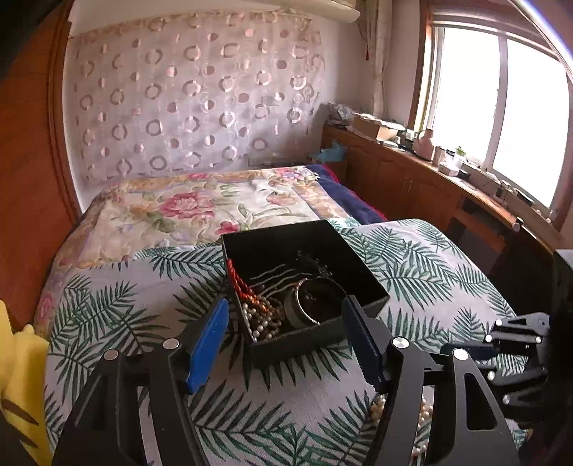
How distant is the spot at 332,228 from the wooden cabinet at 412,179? Around 1.347 m
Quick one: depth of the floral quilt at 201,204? Around 0.942 m
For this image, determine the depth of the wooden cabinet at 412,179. Around 1.259 m
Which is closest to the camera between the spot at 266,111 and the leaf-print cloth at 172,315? The leaf-print cloth at 172,315
